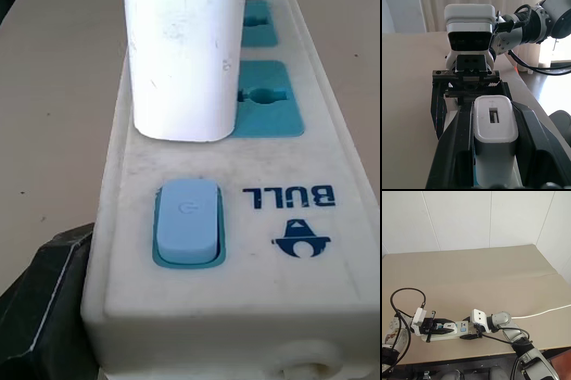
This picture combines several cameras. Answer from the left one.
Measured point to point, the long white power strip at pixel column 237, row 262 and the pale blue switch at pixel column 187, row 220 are 1 centimetre apart.
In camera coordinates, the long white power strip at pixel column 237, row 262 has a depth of 8 centimetres.
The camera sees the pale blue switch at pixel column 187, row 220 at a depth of 8 centimetres.
